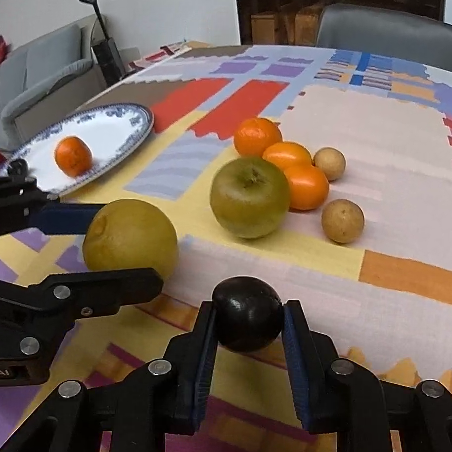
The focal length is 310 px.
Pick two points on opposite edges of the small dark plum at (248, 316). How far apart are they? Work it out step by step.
True span: about 2.9 cm
Endpoints: (243, 276), (253, 351)
Span in pixels = sqrt((253 - 243)^2 + (351 - 276)^2) = 76 px
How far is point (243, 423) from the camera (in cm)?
11.8
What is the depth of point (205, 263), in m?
0.185
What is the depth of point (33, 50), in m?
1.733
